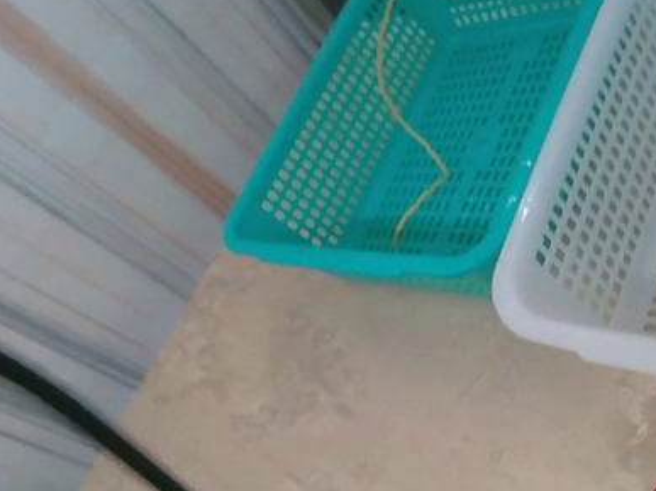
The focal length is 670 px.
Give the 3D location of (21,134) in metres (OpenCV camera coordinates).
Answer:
(-0.287, -0.103, 0.673)

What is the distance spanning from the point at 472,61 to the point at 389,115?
0.10 meters

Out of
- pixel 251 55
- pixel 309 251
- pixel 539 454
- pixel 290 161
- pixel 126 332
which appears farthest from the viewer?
pixel 251 55

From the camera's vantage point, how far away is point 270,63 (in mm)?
846

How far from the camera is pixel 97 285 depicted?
2.402ft

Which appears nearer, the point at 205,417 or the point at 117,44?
the point at 205,417

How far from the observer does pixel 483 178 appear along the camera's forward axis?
54.4cm

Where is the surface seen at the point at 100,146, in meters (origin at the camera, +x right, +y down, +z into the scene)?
(-0.231, -0.100, 0.723)

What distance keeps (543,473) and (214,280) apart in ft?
1.40

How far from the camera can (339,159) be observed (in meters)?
0.61

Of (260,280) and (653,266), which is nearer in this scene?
(653,266)

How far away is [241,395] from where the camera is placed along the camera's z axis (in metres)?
0.59

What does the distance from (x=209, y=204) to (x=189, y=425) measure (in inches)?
11.42

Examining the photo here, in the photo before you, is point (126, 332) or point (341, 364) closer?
point (341, 364)

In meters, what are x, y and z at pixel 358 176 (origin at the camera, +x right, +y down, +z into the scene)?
(0.029, -0.062, 0.619)

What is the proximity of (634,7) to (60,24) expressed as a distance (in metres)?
0.53

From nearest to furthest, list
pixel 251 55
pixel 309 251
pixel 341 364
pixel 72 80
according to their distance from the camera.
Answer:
pixel 309 251 < pixel 341 364 < pixel 72 80 < pixel 251 55

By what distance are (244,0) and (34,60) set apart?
252 mm

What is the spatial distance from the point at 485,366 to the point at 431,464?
0.252ft

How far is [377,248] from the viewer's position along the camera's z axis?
1.897 feet

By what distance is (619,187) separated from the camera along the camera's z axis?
401 mm

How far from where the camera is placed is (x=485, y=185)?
0.54 meters

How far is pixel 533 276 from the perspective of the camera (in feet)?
1.16
